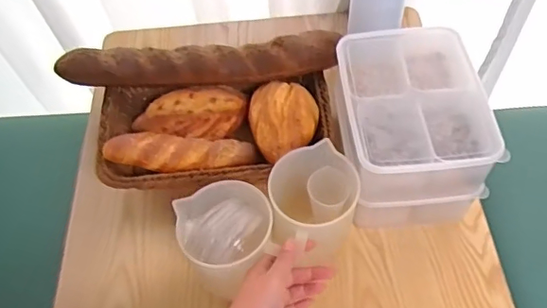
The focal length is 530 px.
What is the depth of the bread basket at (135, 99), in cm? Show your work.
Opposite edges: (97, 141), (337, 125)
Actual span ≈ 37.0 cm
Apparent span = √((337 - 97)² + (141 - 125)²) = 241 px
Distance from the camera = focal length × actual span / apparent span = 530 × 37.0 / 241 = 81.4 cm
